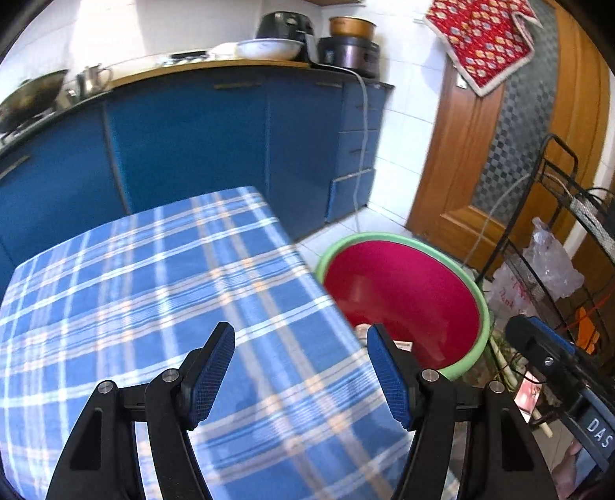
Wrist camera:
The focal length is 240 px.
Prompt: Is the camera closer to the point at x=99, y=288 than to the point at x=473, y=287?
(1) No (2) Yes
Response: 2

Prompt: At what distance from the camera does the blue plaid cloth at x=151, y=293 appear?
(1) 0.381 meters (2) 0.228 meters
Response: 2

Prompt: Taking the point at x=196, y=200 as the reference, how far behind it is the point at x=308, y=115 in depth?
(1) 0.196 meters (2) 0.863 meters (3) 0.411 meters
Response: 3

Prompt: Q: distance between the point at x=427, y=124 and the blue plaid cloth at x=151, y=293?
(1) 1.310 meters (2) 0.646 meters
Response: 1

Prompt: What's the depth to the point at x=427, y=167?
(1) 2.298 meters (2) 1.066 meters
Response: 2

Prompt: Estimate how far from the lens the point at x=427, y=124 is.
(1) 1.011 meters (2) 0.509 meters (3) 2.005 meters
Response: 1

